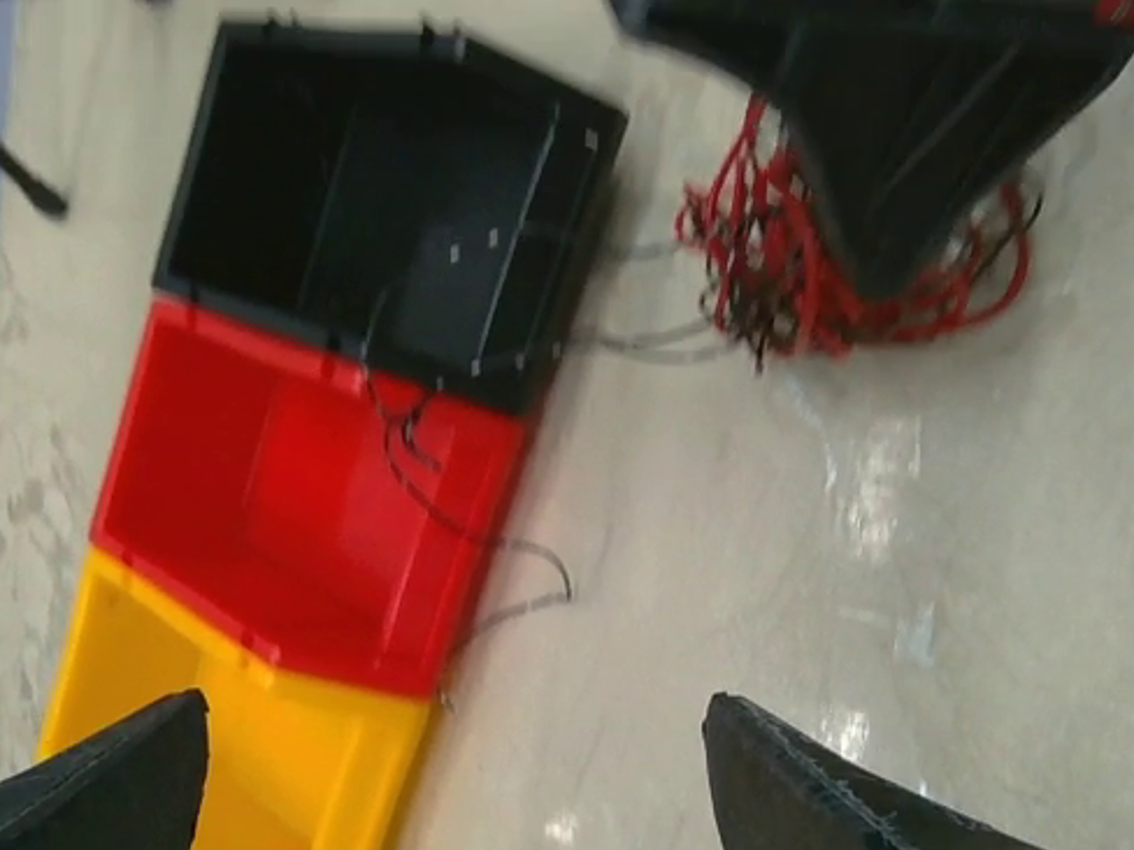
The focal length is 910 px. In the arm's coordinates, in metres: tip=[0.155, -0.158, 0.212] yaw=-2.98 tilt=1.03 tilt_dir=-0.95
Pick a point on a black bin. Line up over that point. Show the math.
Black bin: pixel (386, 205)
Where the gripper would land: (816, 652)
Gap right in the image: about -0.196 m
Gap up in the image: about 0.203 m
Image right, in the arm's axes = (cos(yaw), sin(yaw)) = (cos(-2.98), sin(-2.98)) = (-0.987, -0.161)
Image up, in the arm's axes = (-sin(yaw), cos(yaw)) = (0.161, -0.987)
Move = gap right * image right + gap up * image up = -0.196 * (-0.987, -0.161) + 0.203 * (0.161, -0.987) = (0.226, -0.169) m
Goal = tip + move = (0.155, -0.158) + (0.226, -0.169) = (0.381, -0.327) m
Distance to move = sqrt(0.226^2 + (-0.169)^2) = 0.282 m
Lined up to begin with (within 0.02 m)? 0.282 >= 0.02, so no
